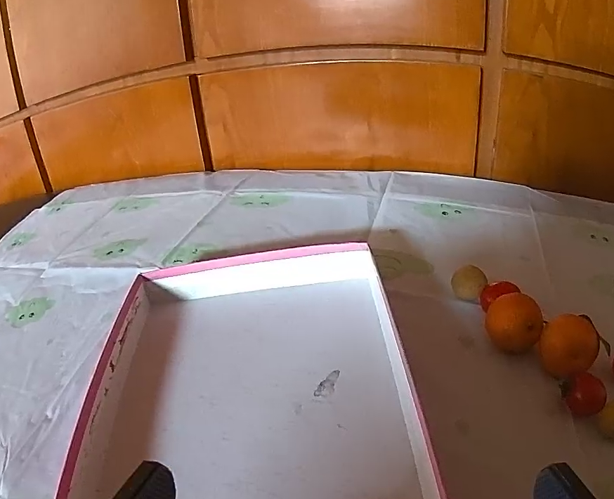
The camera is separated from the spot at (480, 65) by 454 mm.
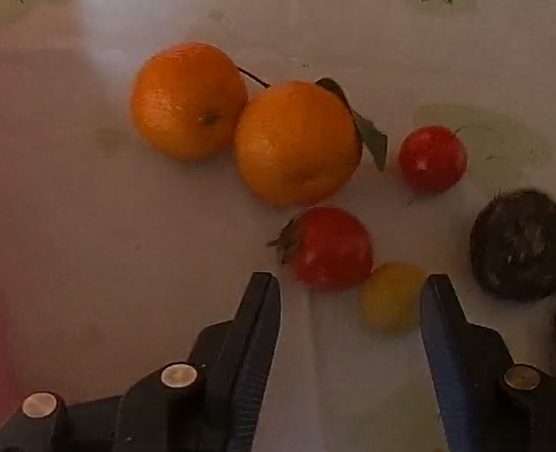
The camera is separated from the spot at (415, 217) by 172 mm.
